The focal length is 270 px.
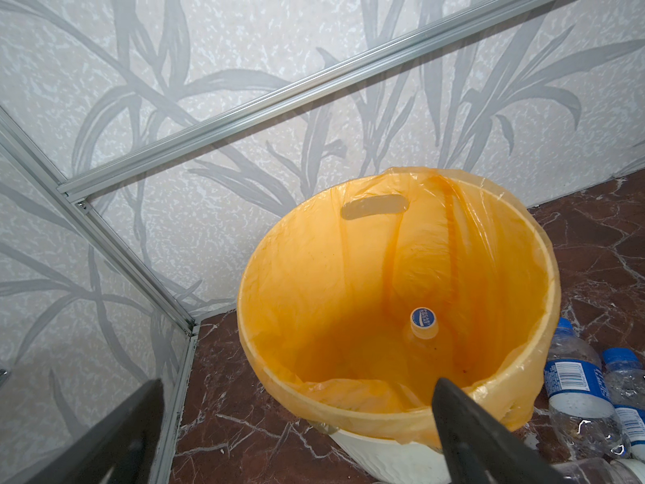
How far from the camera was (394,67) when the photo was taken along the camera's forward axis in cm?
46.5

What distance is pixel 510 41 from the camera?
1.560 feet

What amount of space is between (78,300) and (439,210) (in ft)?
1.975

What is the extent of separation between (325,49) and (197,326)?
0.640 m

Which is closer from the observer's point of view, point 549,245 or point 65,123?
point 549,245

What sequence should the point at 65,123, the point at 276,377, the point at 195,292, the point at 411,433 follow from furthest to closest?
the point at 195,292
the point at 65,123
the point at 276,377
the point at 411,433

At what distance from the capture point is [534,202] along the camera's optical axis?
67.1cm

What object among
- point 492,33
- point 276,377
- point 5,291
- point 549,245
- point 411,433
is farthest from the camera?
point 492,33

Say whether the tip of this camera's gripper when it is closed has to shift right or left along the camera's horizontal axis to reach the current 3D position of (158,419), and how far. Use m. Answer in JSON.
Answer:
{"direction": "left", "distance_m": 0.045}

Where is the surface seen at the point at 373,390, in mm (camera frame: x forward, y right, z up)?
(185, 32, -92)

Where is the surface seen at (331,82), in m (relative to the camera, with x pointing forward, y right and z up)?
(0.431, 0.012, 0.236)

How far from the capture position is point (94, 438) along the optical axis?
6.3 centimetres

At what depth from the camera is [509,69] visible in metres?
0.502

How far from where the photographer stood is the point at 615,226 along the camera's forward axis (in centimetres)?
56.0

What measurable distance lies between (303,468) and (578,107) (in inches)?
30.42

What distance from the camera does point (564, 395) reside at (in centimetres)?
36.2

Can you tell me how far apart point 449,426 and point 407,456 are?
176 mm

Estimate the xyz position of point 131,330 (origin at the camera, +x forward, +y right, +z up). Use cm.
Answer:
(54.3, -40.9, -17.6)

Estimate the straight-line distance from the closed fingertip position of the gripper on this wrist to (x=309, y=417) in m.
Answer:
0.108

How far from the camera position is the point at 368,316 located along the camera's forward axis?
47.3 centimetres

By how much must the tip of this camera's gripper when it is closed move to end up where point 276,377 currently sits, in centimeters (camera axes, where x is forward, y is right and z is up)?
(10.1, -2.4, -4.1)

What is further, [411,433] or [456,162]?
[456,162]

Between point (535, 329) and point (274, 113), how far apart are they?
0.407 meters

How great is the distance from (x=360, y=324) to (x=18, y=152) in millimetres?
624

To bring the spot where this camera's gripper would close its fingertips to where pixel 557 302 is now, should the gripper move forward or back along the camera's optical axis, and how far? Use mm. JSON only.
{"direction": "forward", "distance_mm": 93}

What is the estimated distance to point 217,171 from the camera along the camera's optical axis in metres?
0.505

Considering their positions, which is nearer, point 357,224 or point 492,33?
point 357,224
